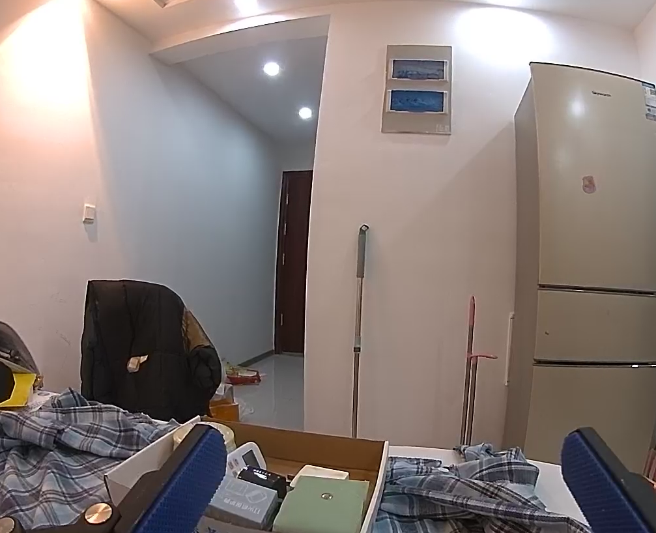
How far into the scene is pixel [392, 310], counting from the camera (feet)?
5.7 feet
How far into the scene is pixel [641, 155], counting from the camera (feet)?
3.4 feet
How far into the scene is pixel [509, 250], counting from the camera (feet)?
5.3 feet
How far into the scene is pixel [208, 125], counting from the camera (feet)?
10.3 feet
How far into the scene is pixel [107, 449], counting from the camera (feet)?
1.3 feet
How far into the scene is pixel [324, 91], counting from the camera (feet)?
6.3 feet
